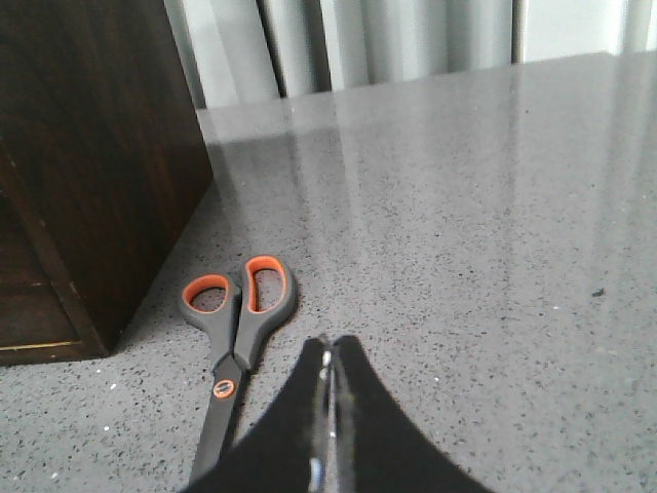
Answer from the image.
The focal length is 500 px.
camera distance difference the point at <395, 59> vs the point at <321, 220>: 31 centimetres.
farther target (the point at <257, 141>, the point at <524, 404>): The point at <257, 141>.
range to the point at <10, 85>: 24 centimetres.
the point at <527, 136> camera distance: 50 centimetres.
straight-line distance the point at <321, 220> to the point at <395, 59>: 41 centimetres.
